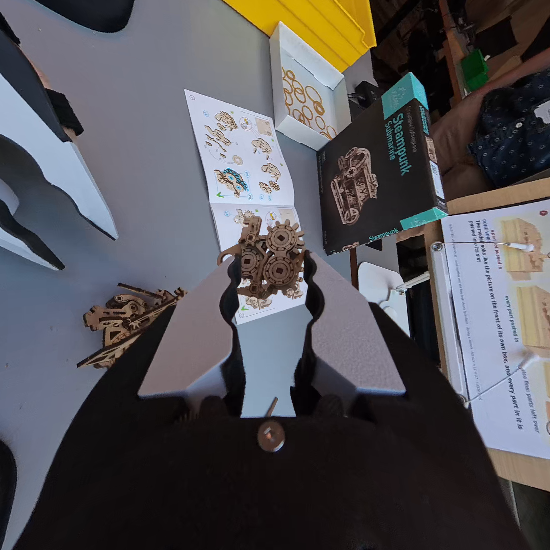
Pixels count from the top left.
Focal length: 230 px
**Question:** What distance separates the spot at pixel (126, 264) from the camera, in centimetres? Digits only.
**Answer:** 22.3

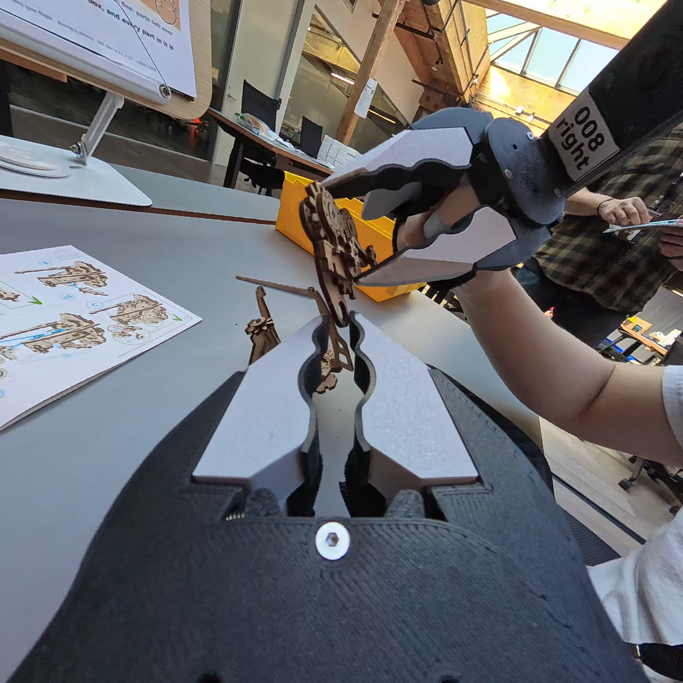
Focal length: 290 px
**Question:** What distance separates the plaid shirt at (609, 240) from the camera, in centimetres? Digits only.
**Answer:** 98.7

